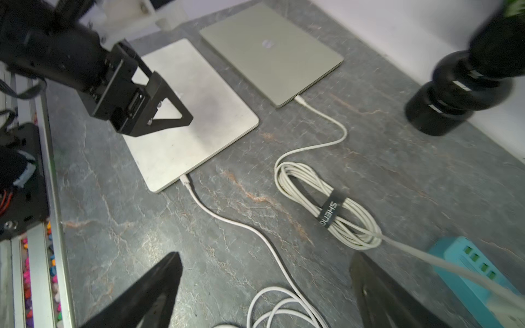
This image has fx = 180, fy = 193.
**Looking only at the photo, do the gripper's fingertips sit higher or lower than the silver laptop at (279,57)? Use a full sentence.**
In the photo, the gripper's fingertips appear lower than the silver laptop at (279,57).

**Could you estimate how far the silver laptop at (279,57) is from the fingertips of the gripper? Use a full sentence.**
The silver laptop at (279,57) sits 0.43 meters from the gripper's fingertips.

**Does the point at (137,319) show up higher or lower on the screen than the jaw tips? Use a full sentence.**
The point at (137,319) is lower in the image.

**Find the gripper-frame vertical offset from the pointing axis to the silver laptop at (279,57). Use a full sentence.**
In the gripper frame, the vertical correction needed to align with the silver laptop at (279,57) is 0.10 meters up.

